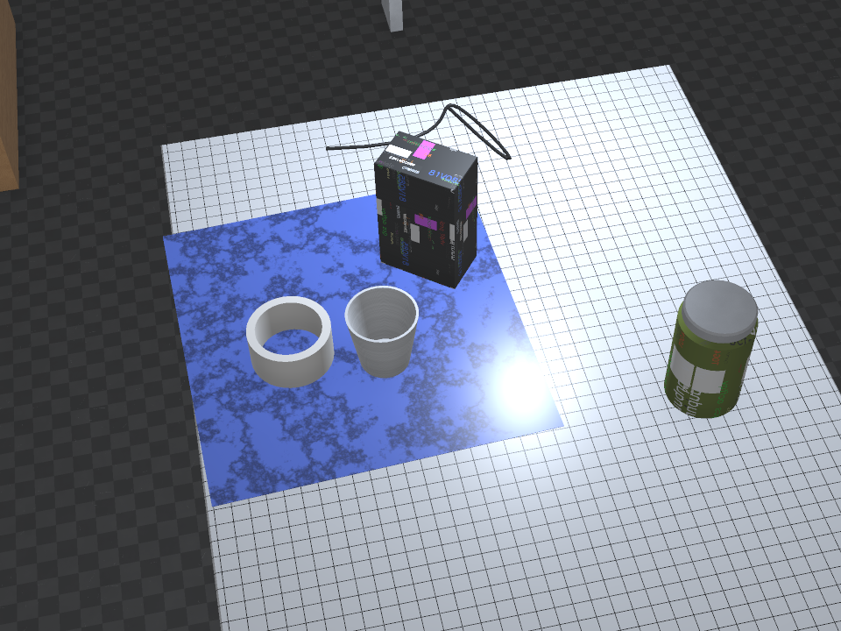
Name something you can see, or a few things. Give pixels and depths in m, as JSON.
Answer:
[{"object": "jar", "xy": [710, 349], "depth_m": 1.350}]

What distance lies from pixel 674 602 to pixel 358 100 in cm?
209.8

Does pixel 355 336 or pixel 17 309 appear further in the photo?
pixel 17 309

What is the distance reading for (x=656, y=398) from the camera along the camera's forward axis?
146.7 centimetres

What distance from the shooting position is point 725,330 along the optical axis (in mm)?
1339

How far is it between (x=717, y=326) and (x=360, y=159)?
0.581 meters

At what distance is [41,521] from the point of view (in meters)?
2.461

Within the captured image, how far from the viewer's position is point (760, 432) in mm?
1434

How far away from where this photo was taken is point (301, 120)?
3.159 meters

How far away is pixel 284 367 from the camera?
57.43 inches

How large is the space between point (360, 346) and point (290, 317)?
119 millimetres

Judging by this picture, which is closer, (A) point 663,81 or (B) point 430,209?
(B) point 430,209

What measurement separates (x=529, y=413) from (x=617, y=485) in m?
0.129

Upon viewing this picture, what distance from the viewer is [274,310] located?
1509 mm

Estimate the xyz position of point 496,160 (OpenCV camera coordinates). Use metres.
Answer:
(0.099, -0.201, 1.717)

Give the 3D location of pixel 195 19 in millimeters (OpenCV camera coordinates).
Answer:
(-582, -766, 3419)

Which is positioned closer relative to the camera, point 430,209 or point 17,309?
point 430,209

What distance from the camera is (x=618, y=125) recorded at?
5.758 ft
